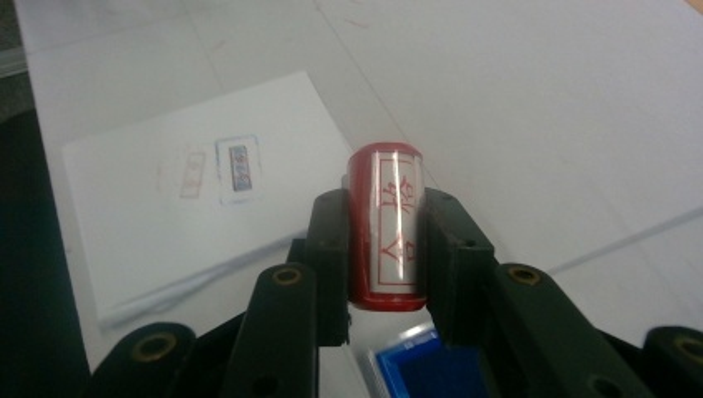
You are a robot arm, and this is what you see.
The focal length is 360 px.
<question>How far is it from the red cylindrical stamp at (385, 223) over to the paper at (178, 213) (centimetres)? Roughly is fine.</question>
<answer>The direct distance between the red cylindrical stamp at (385, 223) and the paper at (178, 213) works out to 14 cm.</answer>
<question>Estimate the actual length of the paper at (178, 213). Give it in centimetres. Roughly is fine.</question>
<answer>The physical length of the paper at (178, 213) comes to roughly 15 cm.</answer>
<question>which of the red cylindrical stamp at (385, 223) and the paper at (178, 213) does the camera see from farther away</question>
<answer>Depth comparison of the red cylindrical stamp at (385, 223) and the paper at (178, 213): the farther is the paper.</answer>
